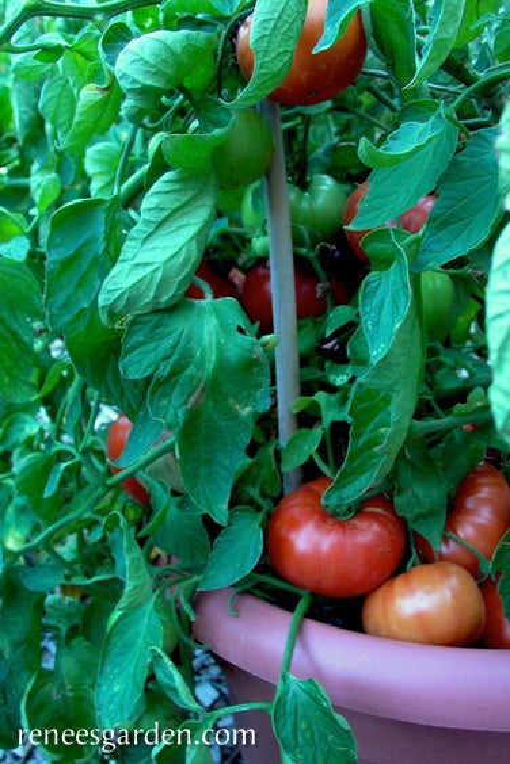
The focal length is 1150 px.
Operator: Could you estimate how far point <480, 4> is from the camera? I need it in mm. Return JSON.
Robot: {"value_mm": 614}
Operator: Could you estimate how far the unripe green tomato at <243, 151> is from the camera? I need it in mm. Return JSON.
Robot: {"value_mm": 672}
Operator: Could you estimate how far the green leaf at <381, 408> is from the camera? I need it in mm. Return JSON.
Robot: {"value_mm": 667}
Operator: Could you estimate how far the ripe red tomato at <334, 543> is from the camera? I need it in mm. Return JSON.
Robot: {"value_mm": 742}
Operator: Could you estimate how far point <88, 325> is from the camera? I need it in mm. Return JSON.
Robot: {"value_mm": 714}
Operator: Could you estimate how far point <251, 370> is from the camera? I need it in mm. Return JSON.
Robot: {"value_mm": 666}
